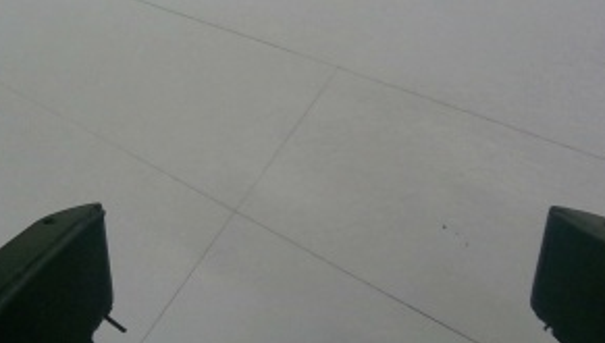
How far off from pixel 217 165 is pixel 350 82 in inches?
3.08

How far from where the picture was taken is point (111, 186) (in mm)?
221

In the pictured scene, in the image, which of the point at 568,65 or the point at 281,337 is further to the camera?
the point at 568,65

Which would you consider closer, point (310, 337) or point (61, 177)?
point (310, 337)

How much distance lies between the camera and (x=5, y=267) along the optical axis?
6.3cm

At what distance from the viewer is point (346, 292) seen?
0.178m

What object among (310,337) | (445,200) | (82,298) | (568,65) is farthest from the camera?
(568,65)

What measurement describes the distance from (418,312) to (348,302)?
2.7 centimetres

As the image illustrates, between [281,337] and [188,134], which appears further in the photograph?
[188,134]

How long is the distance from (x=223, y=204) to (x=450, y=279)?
102mm

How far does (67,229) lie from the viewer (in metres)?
0.076

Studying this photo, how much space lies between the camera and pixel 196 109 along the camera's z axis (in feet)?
0.779

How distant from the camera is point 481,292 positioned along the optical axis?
6.72 inches

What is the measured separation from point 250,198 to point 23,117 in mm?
152

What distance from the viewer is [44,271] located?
6.6 centimetres

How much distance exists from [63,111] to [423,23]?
0.667 ft

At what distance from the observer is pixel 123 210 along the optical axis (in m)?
0.212

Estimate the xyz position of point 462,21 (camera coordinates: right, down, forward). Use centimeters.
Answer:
(8.1, -7.6, 24.0)

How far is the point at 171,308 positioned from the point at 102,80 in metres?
0.147

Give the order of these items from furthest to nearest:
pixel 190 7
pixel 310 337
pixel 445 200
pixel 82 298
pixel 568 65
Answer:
1. pixel 190 7
2. pixel 568 65
3. pixel 445 200
4. pixel 310 337
5. pixel 82 298

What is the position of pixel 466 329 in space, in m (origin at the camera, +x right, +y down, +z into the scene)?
(0.060, 0.058, 0.165)

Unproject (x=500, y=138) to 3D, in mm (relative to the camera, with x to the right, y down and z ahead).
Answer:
(86, -14, 203)

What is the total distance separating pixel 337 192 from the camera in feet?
0.659
